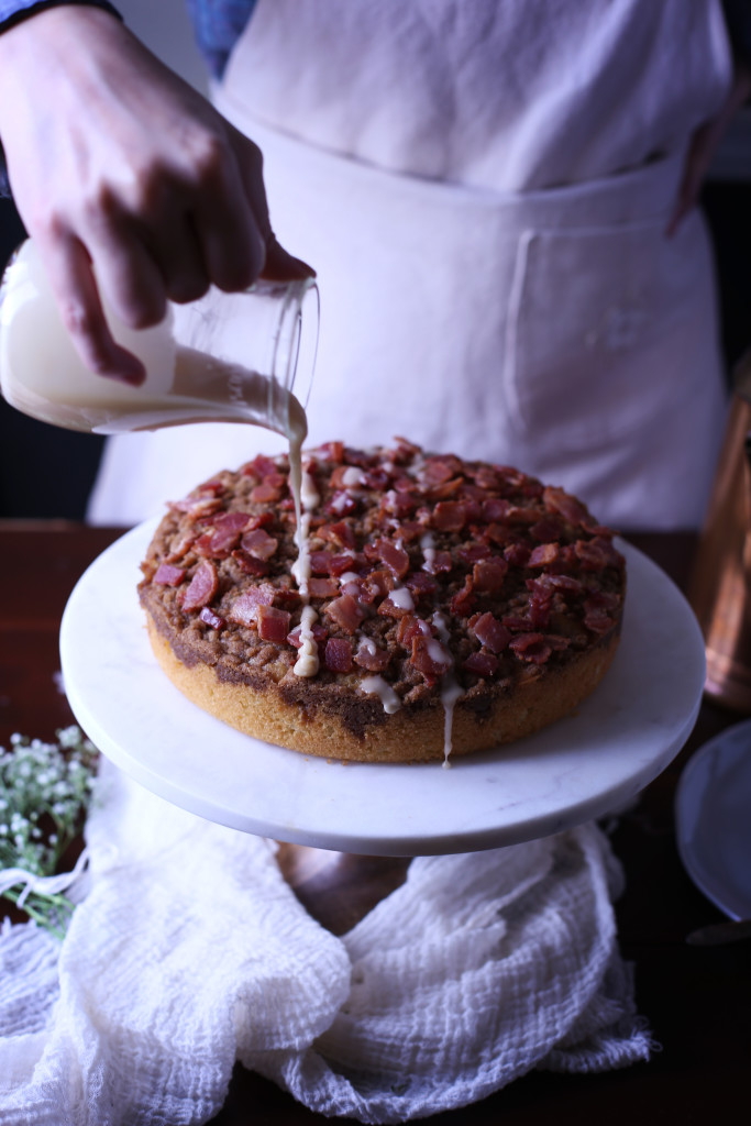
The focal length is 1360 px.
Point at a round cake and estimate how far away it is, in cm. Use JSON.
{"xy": [382, 602], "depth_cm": 65.2}
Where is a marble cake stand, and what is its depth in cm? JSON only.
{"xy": [380, 792], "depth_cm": 61.4}
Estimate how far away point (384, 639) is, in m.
0.641
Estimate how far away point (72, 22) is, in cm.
53.6
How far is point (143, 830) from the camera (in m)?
0.719
